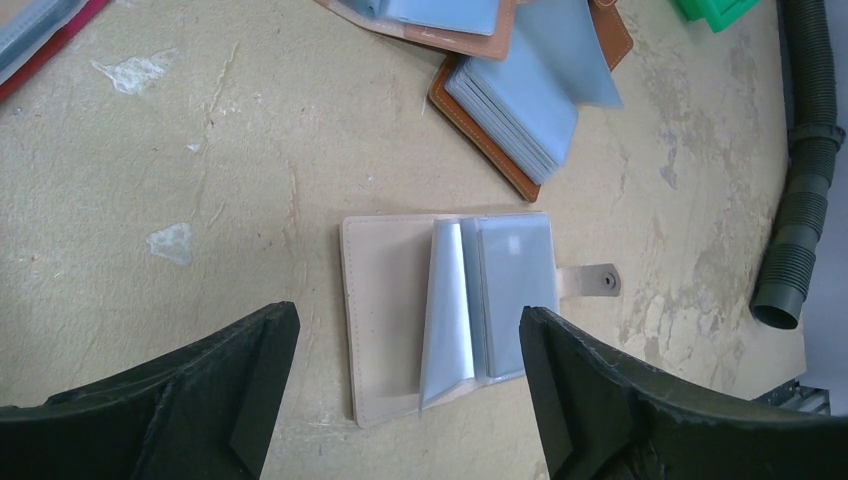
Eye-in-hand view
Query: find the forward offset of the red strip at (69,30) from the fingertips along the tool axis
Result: About 86 mm.
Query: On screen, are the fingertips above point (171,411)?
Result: Yes.
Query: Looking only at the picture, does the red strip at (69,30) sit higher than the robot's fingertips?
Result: Yes.
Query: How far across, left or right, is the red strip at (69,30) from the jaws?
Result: Left by 128 mm.
